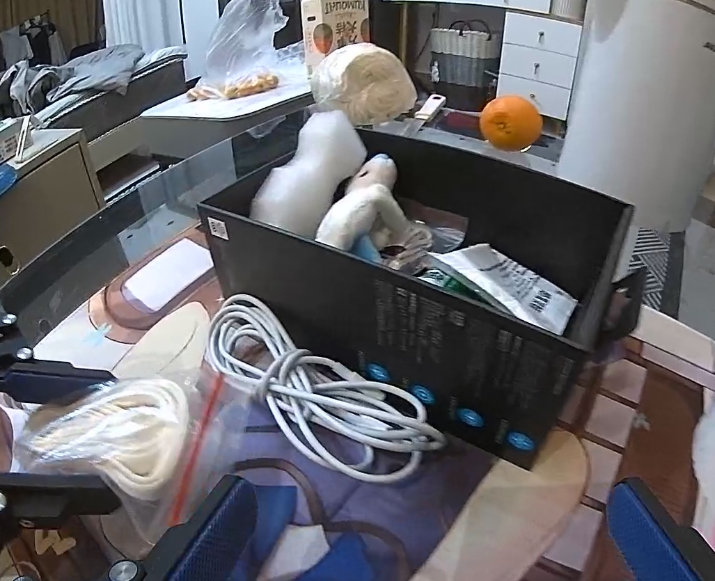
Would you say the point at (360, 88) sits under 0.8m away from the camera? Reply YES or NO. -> YES.
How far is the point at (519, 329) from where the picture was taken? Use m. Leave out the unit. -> 0.118
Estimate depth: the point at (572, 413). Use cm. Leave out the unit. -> 17.2
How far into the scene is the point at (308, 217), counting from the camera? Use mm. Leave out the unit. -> 214
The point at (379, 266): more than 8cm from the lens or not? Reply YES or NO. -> YES.
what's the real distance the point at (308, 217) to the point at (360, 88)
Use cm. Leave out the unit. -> 32.5
